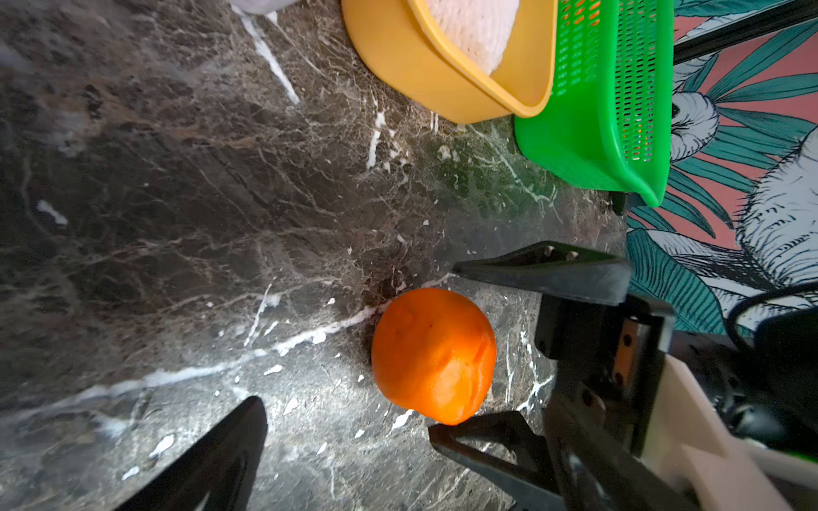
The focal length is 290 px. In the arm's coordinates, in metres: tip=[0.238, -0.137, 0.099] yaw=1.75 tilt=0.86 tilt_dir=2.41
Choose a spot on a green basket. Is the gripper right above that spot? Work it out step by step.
Green basket: at (597, 137)
Spot straight below the gripper: (297, 347)
Gap right in the image: about 0.213 m
Gap up in the image: about 0.137 m
Image right, in the arm's axes = (cos(yaw), sin(yaw)) = (cos(1.75), sin(1.75)) = (-0.178, 0.984)
Image up, in the arm's axes = (-sin(yaw), cos(yaw)) = (-0.984, -0.178)
Move = gap right * image right + gap up * image up = 0.213 * (-0.178, 0.984) + 0.137 * (-0.984, -0.178) = (-0.173, 0.185) m
Target = tip + move = (0.238, -0.137) + (-0.173, 0.185) = (0.065, 0.048) m
Distance to move = sqrt((-0.173)^2 + 0.185^2) = 0.253 m
Lined up (within 0.02 m)? 0.253 >= 0.02, so no
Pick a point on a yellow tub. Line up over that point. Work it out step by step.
Yellow tub: at (404, 48)
Spot straight below the gripper: (297, 347)
Gap right in the image: about 0.037 m
Gap up in the image: about 0.150 m
Image right, in the arm's axes = (cos(yaw), sin(yaw)) = (cos(1.75), sin(1.75)) = (-0.178, 0.984)
Image up, in the arm's axes = (-sin(yaw), cos(yaw)) = (-0.984, -0.178)
Move = gap right * image right + gap up * image up = 0.037 * (-0.178, 0.984) + 0.150 * (-0.984, -0.178) = (-0.154, 0.010) m
Target = tip + move = (0.238, -0.137) + (-0.154, 0.010) = (0.084, -0.127) m
Distance to move = sqrt((-0.154)^2 + 0.010^2) = 0.154 m
Already lined up (within 0.02 m)? 0.154 >= 0.02, so no
